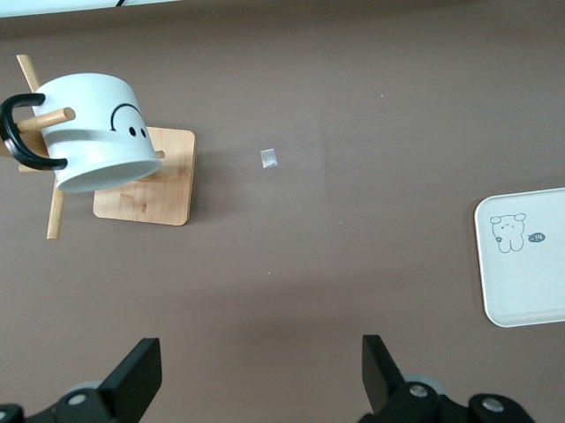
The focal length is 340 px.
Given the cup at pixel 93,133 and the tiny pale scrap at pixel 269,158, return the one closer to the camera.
the cup
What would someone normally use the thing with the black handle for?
Drinking hot or cold drinks
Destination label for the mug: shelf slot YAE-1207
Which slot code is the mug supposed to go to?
YAE-1207
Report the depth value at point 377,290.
roughly 571 mm
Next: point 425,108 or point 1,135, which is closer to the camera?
point 1,135
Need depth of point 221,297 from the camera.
roughly 576 mm
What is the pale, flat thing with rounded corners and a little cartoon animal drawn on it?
A white tray
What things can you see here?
A mug hanging on a wooden rack, a white tray with a cartoon animal print, a small pale scrap and two black gripper parts, all over a brownish surface.
